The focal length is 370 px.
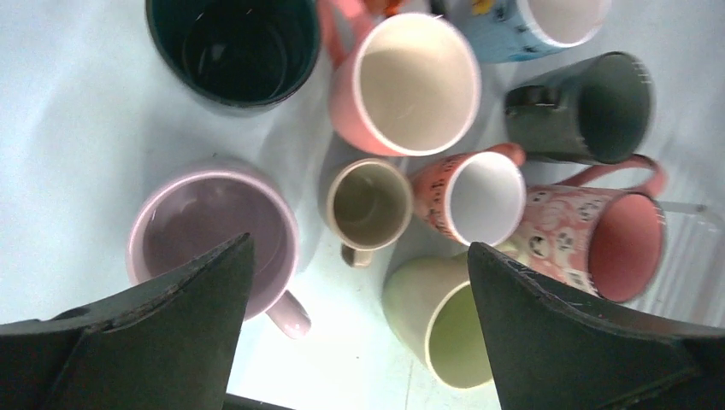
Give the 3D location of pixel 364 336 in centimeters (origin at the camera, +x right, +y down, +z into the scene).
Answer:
(0.0, 11.8, 33.5)

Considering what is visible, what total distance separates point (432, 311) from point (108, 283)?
0.756 ft

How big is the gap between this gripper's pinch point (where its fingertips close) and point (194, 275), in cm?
6.6

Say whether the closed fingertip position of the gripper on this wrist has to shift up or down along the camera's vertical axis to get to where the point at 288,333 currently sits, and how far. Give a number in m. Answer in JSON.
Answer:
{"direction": "down", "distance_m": 0.064}

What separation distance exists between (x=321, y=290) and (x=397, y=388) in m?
0.13

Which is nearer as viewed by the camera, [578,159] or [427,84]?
[427,84]

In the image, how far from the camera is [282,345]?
309mm

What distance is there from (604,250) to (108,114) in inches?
16.18

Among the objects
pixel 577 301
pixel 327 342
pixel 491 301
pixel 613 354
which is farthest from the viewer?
pixel 327 342

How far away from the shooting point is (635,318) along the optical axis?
73 mm

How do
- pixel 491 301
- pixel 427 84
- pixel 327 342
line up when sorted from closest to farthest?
1. pixel 491 301
2. pixel 427 84
3. pixel 327 342

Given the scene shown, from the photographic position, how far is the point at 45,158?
0.785ft

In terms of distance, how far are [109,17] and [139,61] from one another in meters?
0.03

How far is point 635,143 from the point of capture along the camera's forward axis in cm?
31.3

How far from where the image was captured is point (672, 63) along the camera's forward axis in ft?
1.45

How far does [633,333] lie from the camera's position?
0.06m

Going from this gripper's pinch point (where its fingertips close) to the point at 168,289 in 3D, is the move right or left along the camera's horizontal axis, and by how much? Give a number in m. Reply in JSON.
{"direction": "left", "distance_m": 0.047}

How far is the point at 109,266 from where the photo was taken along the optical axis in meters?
0.26

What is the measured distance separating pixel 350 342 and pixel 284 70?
23.9 centimetres

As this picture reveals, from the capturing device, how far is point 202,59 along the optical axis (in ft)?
0.87

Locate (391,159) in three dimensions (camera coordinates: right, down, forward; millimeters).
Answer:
(24, -42, 324)

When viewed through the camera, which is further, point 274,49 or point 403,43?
point 274,49

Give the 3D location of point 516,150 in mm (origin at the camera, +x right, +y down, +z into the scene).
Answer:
(130, -48, 312)

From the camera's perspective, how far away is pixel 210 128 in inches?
10.70

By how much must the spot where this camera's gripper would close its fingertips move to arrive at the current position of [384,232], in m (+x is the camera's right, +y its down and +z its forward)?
(0.017, 0.002, 0.132)

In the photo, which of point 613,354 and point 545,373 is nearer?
point 613,354

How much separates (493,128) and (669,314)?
15.34 inches
